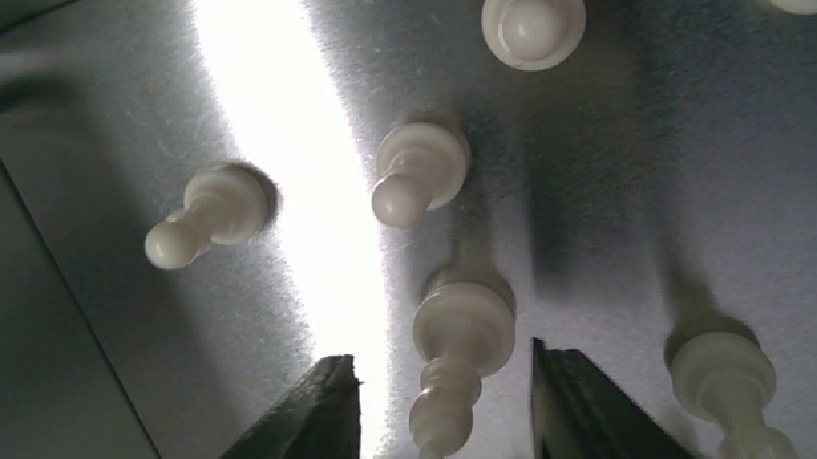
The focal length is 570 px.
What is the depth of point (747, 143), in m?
0.095
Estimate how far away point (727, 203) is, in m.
0.099
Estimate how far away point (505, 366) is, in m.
0.117
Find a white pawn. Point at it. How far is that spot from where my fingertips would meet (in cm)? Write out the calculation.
Where the fingertips would meet: at (456, 385), depth: about 9.5 cm
White pawn: at (221, 218), depth: about 10.4 cm
Forward = object depth - fingertip depth = 10.4 - 9.5 = 0.9 cm
Right of the fingertips: about -4.3 cm
Down from the fingertips: about -2.7 cm
Straight-line distance = sqrt(forward^2 + right^2 + down^2) = sqrt(0.9^2 + (-4.3)^2 + (-2.7)^2) = 5.2 cm
